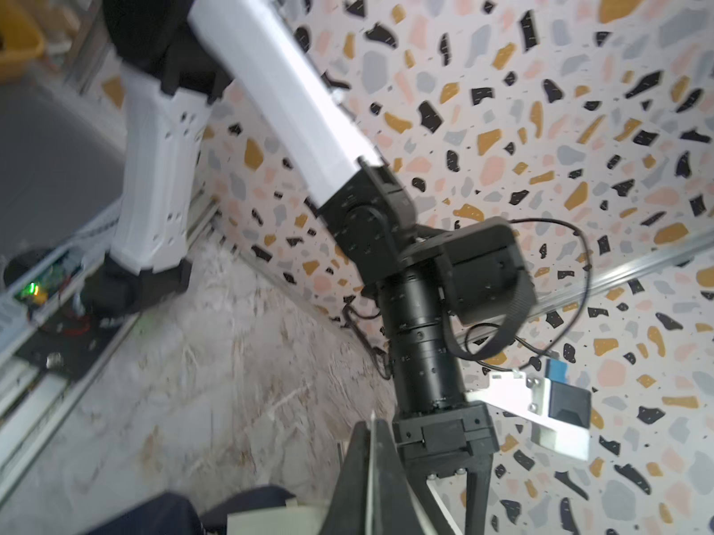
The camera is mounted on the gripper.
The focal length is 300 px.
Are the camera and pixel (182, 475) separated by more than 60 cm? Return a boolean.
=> false
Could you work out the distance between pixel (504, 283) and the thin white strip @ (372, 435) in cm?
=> 17.4 cm
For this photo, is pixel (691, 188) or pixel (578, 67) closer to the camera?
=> pixel (578, 67)
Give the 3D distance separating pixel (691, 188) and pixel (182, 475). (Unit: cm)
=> 106.9 cm
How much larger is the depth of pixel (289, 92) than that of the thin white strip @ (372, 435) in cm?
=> 15.5 cm
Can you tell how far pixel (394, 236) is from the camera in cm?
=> 23.4 cm
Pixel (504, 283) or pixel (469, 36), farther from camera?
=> pixel (469, 36)
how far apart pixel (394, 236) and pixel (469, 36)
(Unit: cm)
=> 44.9 cm
